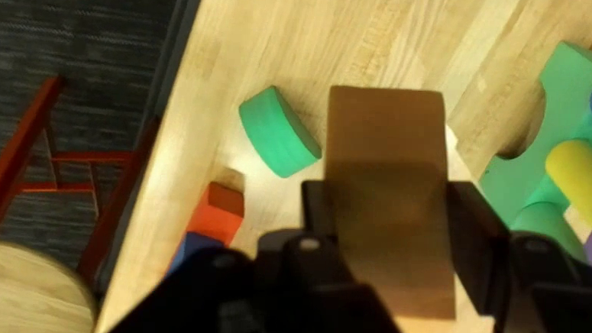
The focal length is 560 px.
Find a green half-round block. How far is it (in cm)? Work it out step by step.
Position in the image: (278, 134)
Edge pixels: (251, 98), (302, 169)
Size in pixels = sqrt((302 - 251)**2 + (169 - 98)**2) = 87 px
Physical size ~ 7.4 cm
Depth = focal length * physical size / size in pixels = 560 * 7.4 / 87 = 47.6 cm
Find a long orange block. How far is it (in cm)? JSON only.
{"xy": [386, 134], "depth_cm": 17.9}
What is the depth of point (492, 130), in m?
0.514
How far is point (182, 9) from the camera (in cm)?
142.0
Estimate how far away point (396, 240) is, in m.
0.164
